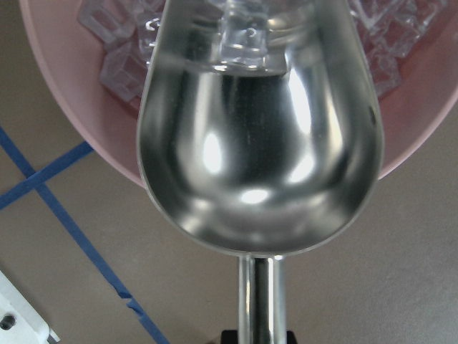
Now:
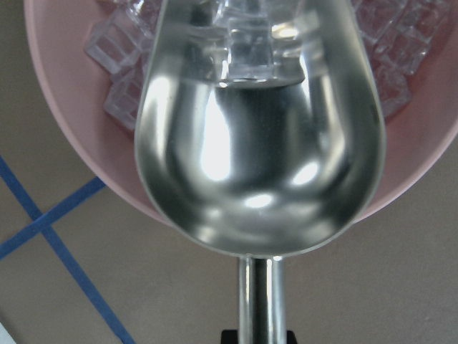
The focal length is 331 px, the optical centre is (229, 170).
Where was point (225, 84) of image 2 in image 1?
[221, 70]
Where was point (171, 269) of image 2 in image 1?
[161, 227]
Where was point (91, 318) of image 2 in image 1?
[86, 268]
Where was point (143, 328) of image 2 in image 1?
[134, 277]
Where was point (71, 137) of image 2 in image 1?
[69, 115]
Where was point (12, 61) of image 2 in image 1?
out of view
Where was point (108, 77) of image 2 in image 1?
[102, 46]
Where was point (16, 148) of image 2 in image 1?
[6, 106]
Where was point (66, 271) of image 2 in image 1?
[61, 226]
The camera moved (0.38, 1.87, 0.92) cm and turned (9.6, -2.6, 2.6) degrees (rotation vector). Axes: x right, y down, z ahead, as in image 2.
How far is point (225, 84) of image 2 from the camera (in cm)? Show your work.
Match in image 1: (221, 70)
Lens distortion: small
With the camera's turn undone = (221, 70) rotated by (-9.6, 2.6, -2.6) degrees = (233, 128)
Shift in y = 128 - 84 = 44 px
Pixels from centre = 128 - 170 = -42 px
Depth = (focal length · move down - pixels from centre · move ahead) / shift = (331 · 1.87 - (-42) · 0.92) / 44 = (618.97 - (-38.64)) / 44 = 657.61 / 44 = 14.9 cm
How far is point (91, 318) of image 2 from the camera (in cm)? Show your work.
Match in image 1: (86, 268)
Lens distortion: small
With the camera's turn undone = (86, 268) rotated by (-9.6, 2.6, -2.6) degrees = (101, 336)
Shift in y = 336 - 318 = 18 px
Pixels from centre = 336 - 170 = 166 px
Depth = (focal length · move down - pixels from centre · move ahead) / shift = (331 · 1.87 - 166 · 0.92) / 18 = (618.97 - 152.72) / 18 = 466.25 / 18 = 25.9 cm
